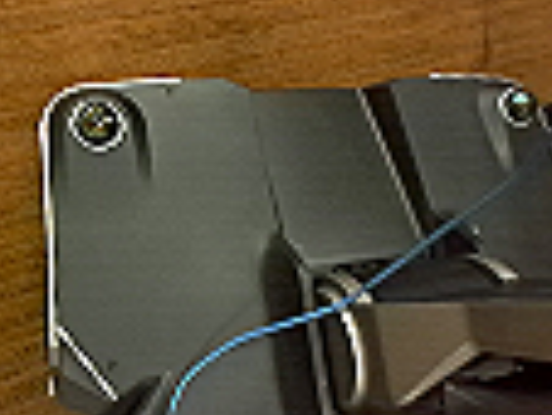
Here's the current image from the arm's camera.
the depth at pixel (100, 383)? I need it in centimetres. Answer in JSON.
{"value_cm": 36.6}
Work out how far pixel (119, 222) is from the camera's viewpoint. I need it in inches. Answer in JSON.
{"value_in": 16.3}
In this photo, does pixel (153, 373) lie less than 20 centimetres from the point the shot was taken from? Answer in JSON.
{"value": false}
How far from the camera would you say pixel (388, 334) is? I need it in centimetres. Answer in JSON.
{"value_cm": 34.4}
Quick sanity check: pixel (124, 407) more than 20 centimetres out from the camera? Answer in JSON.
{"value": false}
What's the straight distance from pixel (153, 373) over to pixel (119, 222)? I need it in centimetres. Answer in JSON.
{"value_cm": 14.3}
